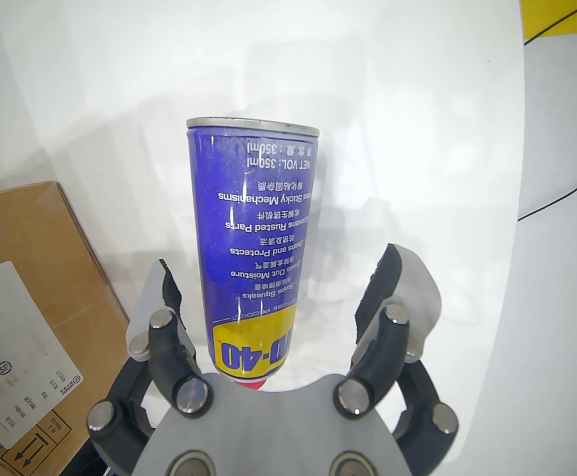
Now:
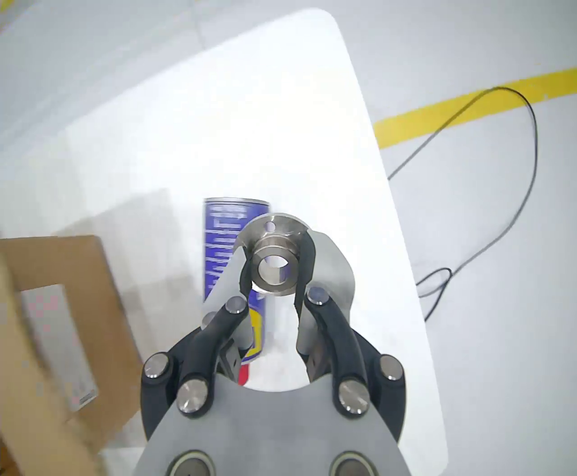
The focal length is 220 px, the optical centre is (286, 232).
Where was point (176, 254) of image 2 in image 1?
[161, 218]
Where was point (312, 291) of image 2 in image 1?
moved
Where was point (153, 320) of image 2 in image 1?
[145, 295]
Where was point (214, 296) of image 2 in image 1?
moved
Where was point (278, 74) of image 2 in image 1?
out of view
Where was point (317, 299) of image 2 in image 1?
moved
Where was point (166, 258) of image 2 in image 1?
[149, 222]
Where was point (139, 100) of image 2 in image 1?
out of view
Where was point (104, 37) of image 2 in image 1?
out of view
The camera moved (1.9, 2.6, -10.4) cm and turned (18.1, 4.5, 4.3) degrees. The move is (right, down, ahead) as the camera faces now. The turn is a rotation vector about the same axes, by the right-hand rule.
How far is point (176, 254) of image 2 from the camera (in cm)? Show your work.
Match in image 1: (161, 218)
Lens distortion: small
With the camera's turn undone = (161, 218) rotated by (-18.1, -4.5, -4.3) degrees = (133, 301)
Parallax in y = 301 - 254 = 47 px
Pixels from centre = 301 - 232 = 69 px
Depth = (focal length × move down - pixels from centre × move ahead) / parallax = (220 × 2.6 - 69 × (-10.4)) / 47 = (572 - (-717.6)) / 47 = 1289.6 / 47 = 27.4 cm
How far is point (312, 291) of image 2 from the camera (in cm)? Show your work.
Match in image 1: it moved, so can't triangulate
Estimated depth ≈ 8.3 cm
